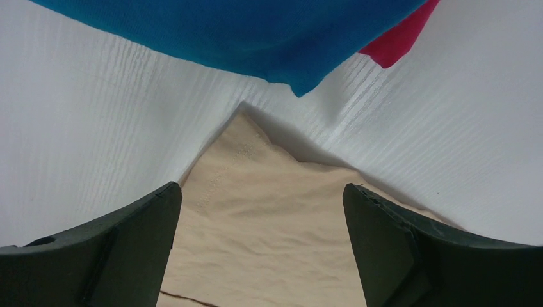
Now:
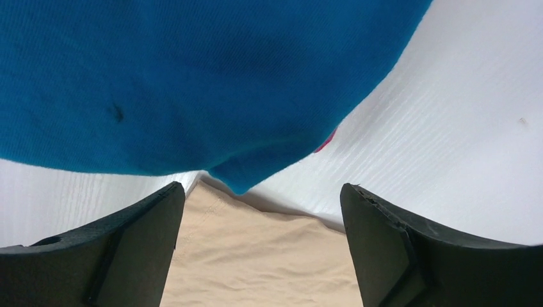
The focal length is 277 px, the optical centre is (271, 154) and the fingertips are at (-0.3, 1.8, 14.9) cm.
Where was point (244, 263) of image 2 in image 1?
[271, 220]
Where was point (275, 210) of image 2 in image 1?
[312, 160]
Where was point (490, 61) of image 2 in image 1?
out of view
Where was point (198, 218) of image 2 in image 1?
[230, 159]
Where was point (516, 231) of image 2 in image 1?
out of view
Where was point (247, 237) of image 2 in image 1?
[277, 188]
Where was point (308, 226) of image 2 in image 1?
[346, 179]
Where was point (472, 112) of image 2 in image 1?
out of view
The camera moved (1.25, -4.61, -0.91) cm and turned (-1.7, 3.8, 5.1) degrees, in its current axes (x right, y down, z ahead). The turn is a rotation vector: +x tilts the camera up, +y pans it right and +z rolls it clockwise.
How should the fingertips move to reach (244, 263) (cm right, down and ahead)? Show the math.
Same point in image 1: (271, 220)
Lens distortion: small
Corrected for the turn = (271, 220) rotated by (1.7, -3.8, -5.1) degrees = (258, 212)
Shift in y = 212 - 263 = -51 px
Pixels from centre = 212 - 154 = 58 px
Depth = (focal length × move down - pixels from centre × move ahead) / shift = (277 × (-4.61) - 58 × (-0.91)) / (-51) = (-1276.97 - (-52.78)) / (-51) = -1224.19 / (-51) = 24.0 cm
Right of the camera = (x - centre x) × depth / focal length = (244 - 271) × 24.0 / 277 = -2.3 cm
Down from the camera = (y - centre y) × depth / focal length = (263 - 154) × 24.0 / 277 = 9.4 cm
From the fingertips = (right, down, depth) - fingertips = (-2.3, 9.4, 24.0) - (-0.3, 1.8, 14.9) = (-2.0, 7.6, 9.1) cm
Between the fingers? no
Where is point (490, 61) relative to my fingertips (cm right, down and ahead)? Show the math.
Same point in image 1: out of view, so can't triangulate
Depth by eye ≈ 13.3 cm
Right of the camera = (x - centre x) × depth / focal length = (490 - 271) × 13.3 / 277 = 10.5 cm
Down from the camera = (y - centre y) × depth / focal length = (61 - 154) × 13.3 / 277 = -4.5 cm
From the fingertips = (right, down, depth) - fingertips = (10.5, -4.5, 13.3) - (-0.3, 1.8, 14.9) = (10.8, -6.3, -1.6) cm
Between the fingers? no
